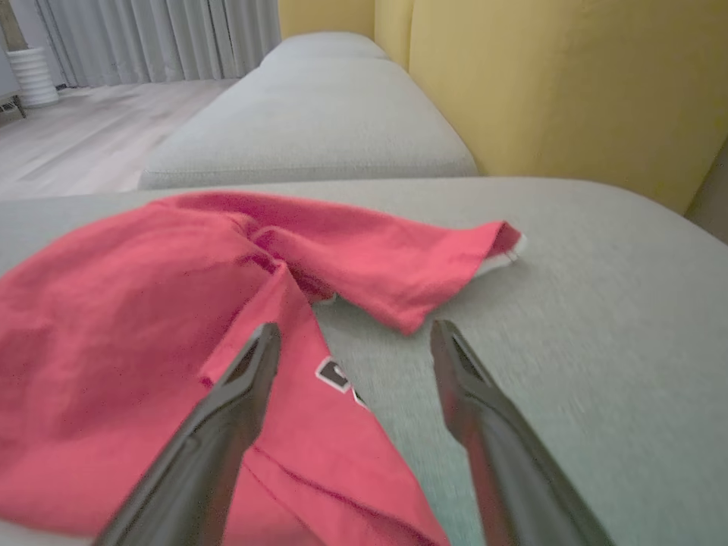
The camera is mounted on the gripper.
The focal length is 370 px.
The estimated depth of the surface at x=148, y=451 from the camera is 15.1 cm.
From the lens, the surface at x=226, y=244 is about 18.1 cm away.
Along the camera's viewing axis, the surface at x=378, y=354 is 20.3 cm out.
The camera depth at the surface at x=653, y=293 is 25.7 cm.
The camera is separated from the surface at x=416, y=38 by 128.1 cm.
Of the surface at x=501, y=133 and the surface at x=116, y=315, the camera is farther from the surface at x=501, y=133.
